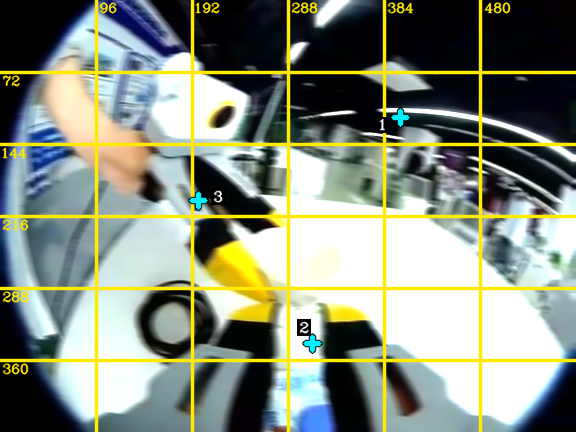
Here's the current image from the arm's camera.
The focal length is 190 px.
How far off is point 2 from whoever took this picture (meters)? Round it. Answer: 0.20
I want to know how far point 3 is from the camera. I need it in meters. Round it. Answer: 0.12
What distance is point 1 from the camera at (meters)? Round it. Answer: 4.39
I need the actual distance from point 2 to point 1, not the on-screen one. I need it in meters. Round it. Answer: 6.03
